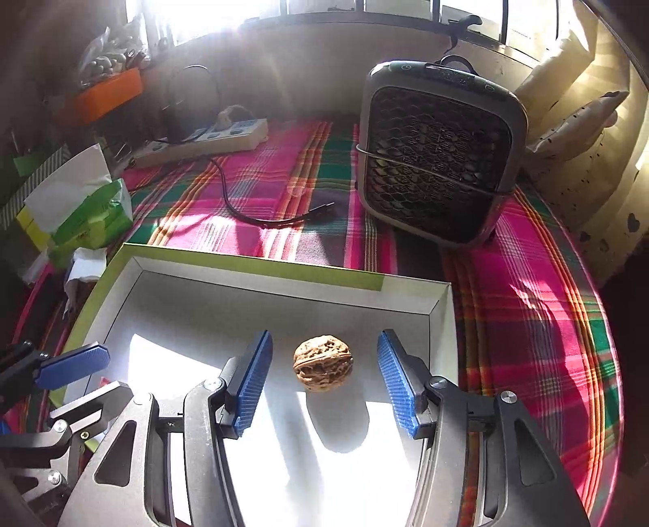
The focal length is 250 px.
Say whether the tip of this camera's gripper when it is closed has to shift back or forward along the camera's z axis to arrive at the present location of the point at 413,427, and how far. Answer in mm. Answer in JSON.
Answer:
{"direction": "back", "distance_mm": 65}

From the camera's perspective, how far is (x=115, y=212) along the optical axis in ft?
0.662

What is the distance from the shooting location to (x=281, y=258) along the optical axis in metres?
0.185

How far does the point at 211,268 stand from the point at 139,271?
0.093m

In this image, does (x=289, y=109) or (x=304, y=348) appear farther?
(x=289, y=109)

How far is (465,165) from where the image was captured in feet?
0.416

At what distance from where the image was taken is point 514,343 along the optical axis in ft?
0.434

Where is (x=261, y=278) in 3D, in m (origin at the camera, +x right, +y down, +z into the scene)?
(-0.037, 0.004, 0.153)

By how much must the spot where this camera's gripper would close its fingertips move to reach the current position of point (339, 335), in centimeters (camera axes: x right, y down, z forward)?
(0.9, 0.1, 1.6)

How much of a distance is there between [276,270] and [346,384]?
0.249ft

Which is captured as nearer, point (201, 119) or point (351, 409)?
point (351, 409)

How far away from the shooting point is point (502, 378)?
119 mm

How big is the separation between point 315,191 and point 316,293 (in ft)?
0.423

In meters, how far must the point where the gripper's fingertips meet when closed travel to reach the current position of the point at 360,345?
0.025

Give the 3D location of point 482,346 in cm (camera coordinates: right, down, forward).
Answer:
(10.5, 4.9, 13.5)

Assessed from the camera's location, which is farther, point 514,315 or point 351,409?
point 514,315

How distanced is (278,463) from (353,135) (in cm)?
39.5

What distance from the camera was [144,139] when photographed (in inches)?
17.27

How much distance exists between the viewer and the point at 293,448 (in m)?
0.106

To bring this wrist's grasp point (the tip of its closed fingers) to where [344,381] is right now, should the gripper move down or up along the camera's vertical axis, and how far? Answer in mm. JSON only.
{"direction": "down", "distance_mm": 24}

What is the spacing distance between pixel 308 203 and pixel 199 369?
0.554 feet

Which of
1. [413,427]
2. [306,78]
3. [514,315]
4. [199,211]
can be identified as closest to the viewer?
[413,427]

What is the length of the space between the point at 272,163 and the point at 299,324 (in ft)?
0.724

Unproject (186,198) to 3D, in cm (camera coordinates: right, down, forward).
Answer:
(-15.6, -8.5, 24.9)

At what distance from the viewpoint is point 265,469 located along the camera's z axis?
9.8cm

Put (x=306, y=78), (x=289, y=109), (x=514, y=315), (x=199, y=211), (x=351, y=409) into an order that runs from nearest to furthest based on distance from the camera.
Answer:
1. (x=351, y=409)
2. (x=514, y=315)
3. (x=199, y=211)
4. (x=306, y=78)
5. (x=289, y=109)

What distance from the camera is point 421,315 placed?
0.484ft
